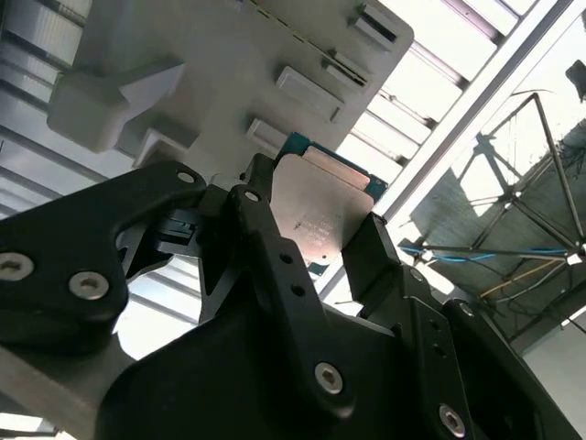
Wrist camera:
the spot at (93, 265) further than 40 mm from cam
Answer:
Yes
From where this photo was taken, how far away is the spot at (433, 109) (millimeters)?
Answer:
311
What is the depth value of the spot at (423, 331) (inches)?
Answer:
3.4
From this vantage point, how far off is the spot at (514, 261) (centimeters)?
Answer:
137.9
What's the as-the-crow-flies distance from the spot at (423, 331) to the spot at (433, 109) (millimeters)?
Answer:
270
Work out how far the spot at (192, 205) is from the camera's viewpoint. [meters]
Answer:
0.103
